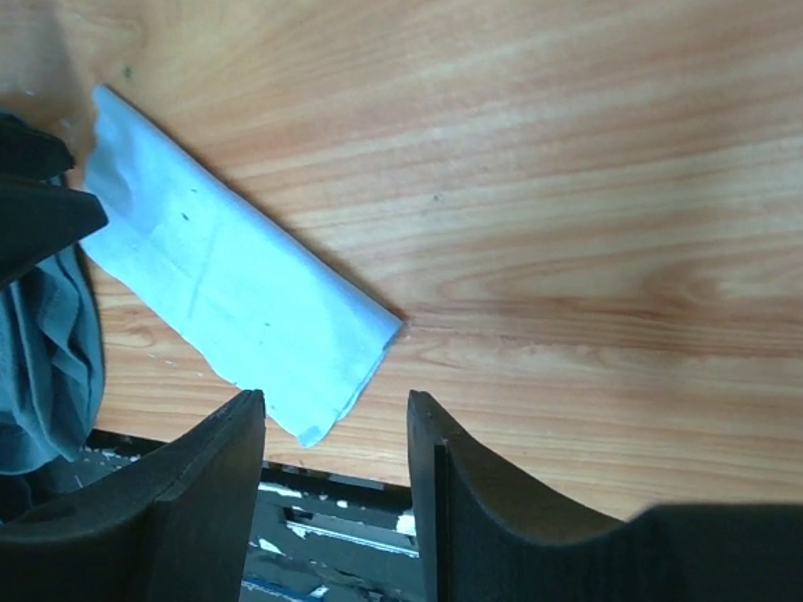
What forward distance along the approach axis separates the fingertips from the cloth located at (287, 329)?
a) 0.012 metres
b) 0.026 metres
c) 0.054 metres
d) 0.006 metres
c
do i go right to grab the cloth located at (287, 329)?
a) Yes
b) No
b
